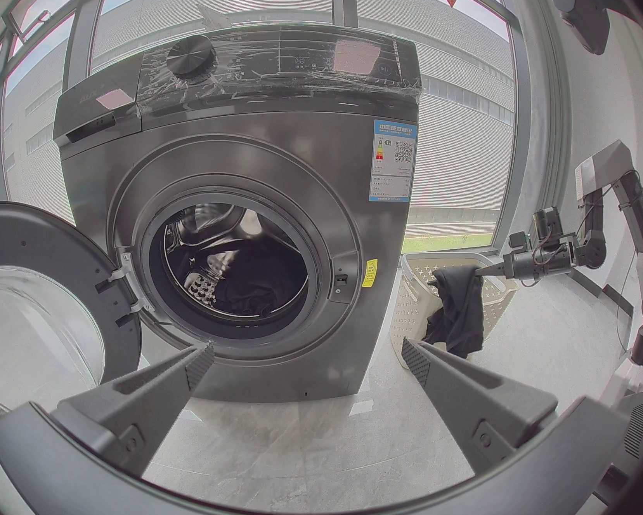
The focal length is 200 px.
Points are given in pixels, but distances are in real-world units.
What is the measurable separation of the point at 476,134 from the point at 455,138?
20.0 centimetres

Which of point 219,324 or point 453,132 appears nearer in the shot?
point 219,324

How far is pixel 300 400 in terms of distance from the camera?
0.533 meters

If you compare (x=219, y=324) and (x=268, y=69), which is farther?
(x=219, y=324)

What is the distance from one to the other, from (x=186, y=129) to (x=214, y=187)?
0.084 metres

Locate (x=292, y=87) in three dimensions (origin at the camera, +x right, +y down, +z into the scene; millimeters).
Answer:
(-30, -192, 182)

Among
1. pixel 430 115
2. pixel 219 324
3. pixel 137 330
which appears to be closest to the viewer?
pixel 137 330

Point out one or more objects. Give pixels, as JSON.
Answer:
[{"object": "door", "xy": [24, 312]}]

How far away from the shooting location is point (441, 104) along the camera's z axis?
86.3cm

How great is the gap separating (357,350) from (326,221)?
31.3 cm

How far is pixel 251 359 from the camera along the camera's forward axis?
416 millimetres

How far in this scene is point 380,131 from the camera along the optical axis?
0.226 m

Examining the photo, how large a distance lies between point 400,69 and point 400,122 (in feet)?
0.234

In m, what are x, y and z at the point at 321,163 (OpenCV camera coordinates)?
(0.001, -0.118, 0.238)

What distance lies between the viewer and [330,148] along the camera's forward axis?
22.9cm

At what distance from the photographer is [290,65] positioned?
0.550 ft

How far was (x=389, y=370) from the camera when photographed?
0.649 metres

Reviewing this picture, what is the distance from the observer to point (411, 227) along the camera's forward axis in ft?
4.036
